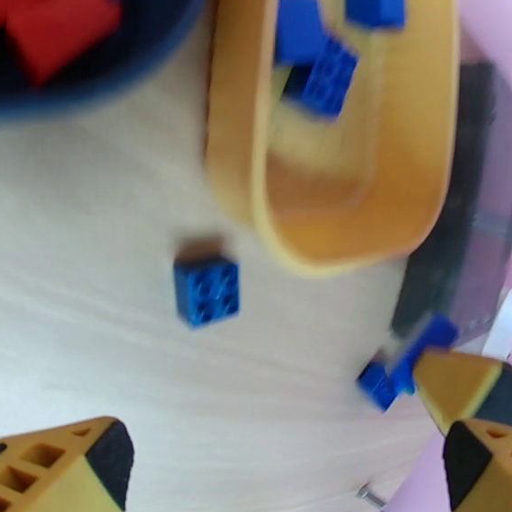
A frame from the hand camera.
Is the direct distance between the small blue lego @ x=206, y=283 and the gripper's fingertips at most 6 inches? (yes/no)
yes
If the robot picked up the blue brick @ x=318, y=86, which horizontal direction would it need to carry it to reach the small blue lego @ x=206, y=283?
left
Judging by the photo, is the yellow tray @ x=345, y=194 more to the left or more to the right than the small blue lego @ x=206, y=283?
right
